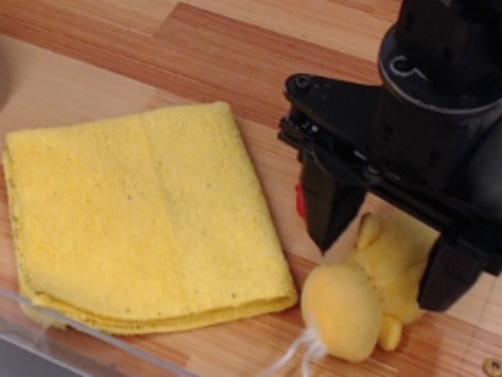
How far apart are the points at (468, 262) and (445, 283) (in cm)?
1.9
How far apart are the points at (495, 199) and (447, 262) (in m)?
0.030
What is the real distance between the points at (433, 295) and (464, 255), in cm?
3.3
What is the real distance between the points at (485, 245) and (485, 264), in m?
0.008
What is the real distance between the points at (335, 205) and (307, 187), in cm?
1.2
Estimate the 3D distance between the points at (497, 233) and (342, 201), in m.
0.062
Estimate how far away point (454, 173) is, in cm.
33.3
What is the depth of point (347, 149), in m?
0.369
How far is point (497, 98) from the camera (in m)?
0.302
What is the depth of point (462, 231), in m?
0.348
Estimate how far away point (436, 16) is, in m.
0.290
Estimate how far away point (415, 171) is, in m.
0.337
